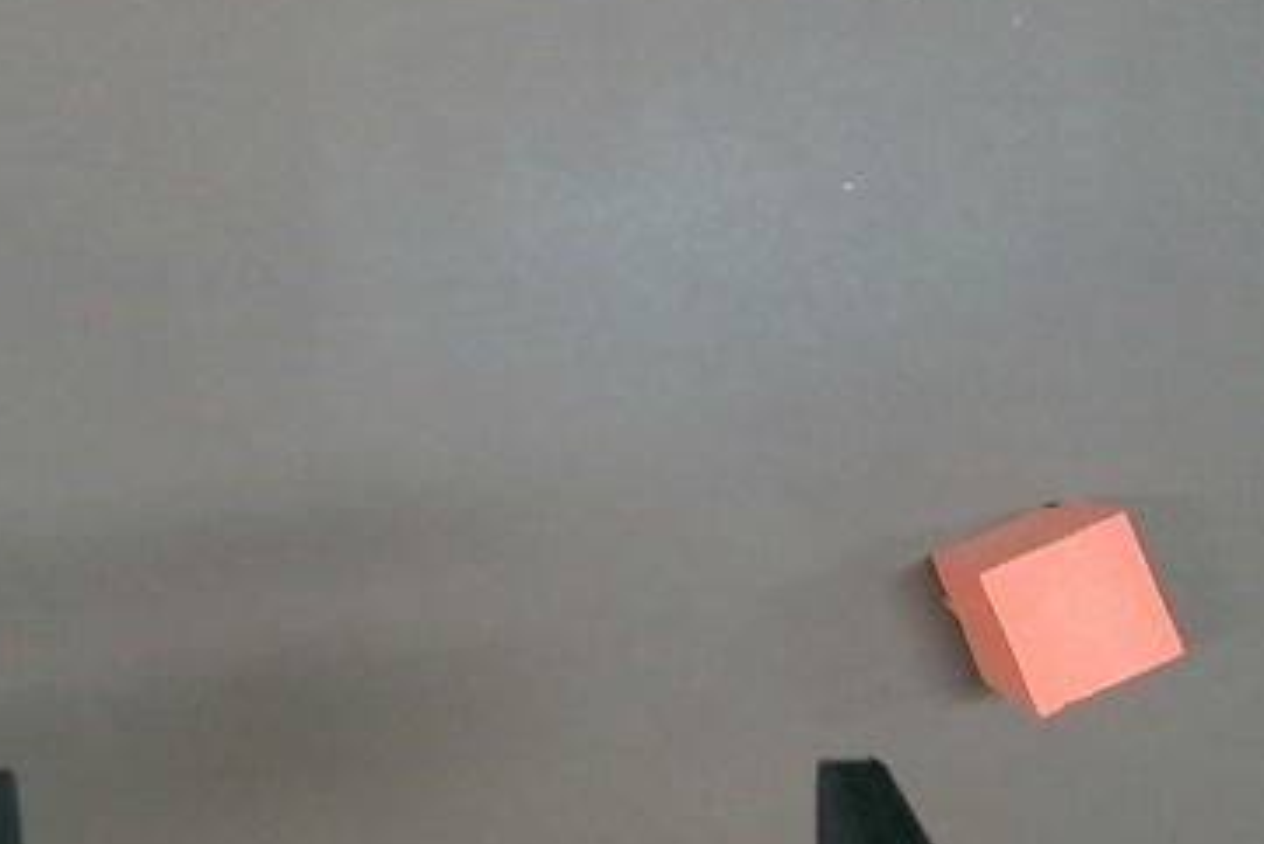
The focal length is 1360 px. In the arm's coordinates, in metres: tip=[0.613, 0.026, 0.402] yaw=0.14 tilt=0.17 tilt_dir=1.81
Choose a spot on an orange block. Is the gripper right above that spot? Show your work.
Orange block: pixel (1059, 607)
Where the gripper would land: (496, 483)
Error right in the image ≈ 0.213 m
Error up in the image ≈ -0.043 m
Image right, in the arm's axes = (cos(yaw), sin(yaw)) = (cos(0.14), sin(0.14)) = (0.990, 0.140)
Image up, in the arm's axes = (-sin(yaw), cos(yaw)) = (-0.140, 0.990)
Move = error right * image right + error up * image up = 0.213 * (0.990, 0.140) + (-0.043) * (-0.140, 0.990) = (0.217, -0.013) m
Goal = tip + move = (0.613, 0.026) + (0.217, -0.013) = (0.830, 0.013) m
Distance to move = sqrt(0.217^2 + (-0.013)^2) = 0.217 m
Lined up (within 0.02 m)? 0.217 >= 0.02, so no
